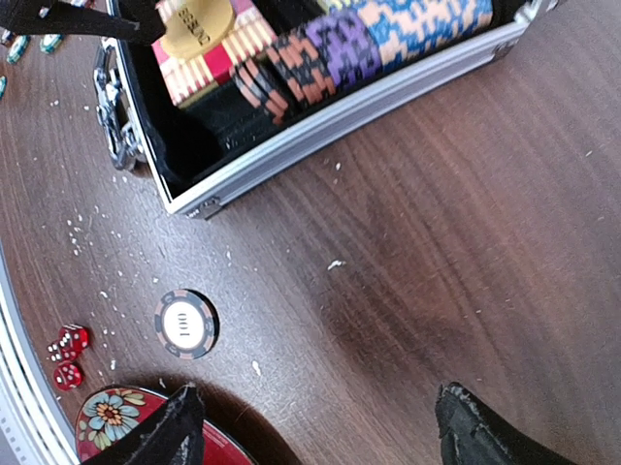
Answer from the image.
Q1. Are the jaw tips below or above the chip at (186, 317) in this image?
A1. below

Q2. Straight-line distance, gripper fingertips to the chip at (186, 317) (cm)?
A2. 10.4 cm

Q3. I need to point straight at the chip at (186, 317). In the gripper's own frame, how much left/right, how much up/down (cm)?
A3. left 7.2 cm; down 2.3 cm

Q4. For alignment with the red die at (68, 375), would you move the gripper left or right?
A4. left

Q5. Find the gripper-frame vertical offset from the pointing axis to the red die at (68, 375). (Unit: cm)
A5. down 7.4 cm

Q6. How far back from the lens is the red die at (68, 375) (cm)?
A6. 16.9 cm

